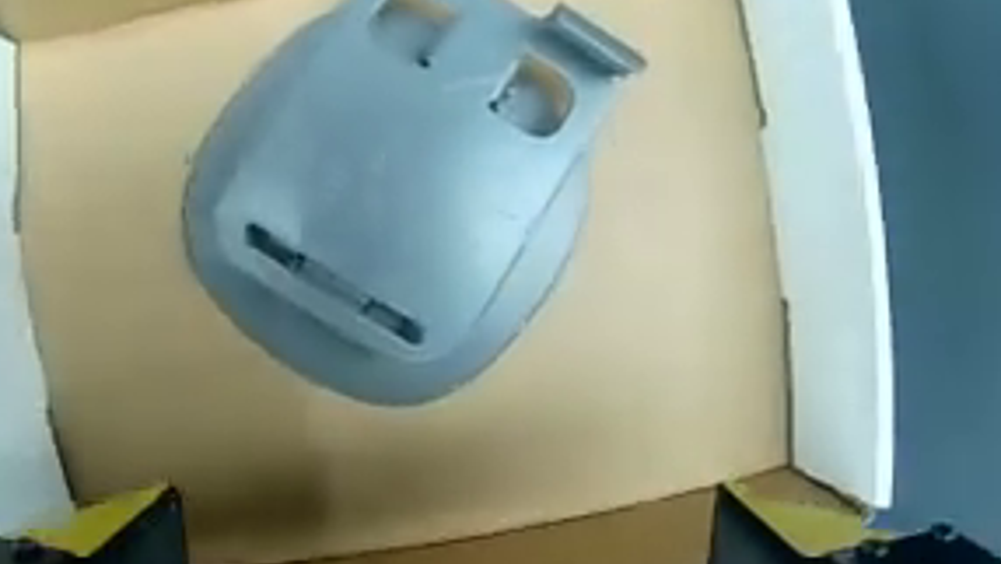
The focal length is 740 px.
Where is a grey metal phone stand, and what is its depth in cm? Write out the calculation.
Pixel: (386, 201)
Opposite edges: (287, 362), (509, 1)
Apparent span = sqrt((509 - 287)^2 + (362 - 1)^2) = 424 px
Physical span: about 9.8 cm
Depth = focal length * physical span / apparent span = 740 * 9.8 / 424 = 17.1 cm
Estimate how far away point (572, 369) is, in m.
0.179
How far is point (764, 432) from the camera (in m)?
0.185
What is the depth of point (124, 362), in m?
0.169
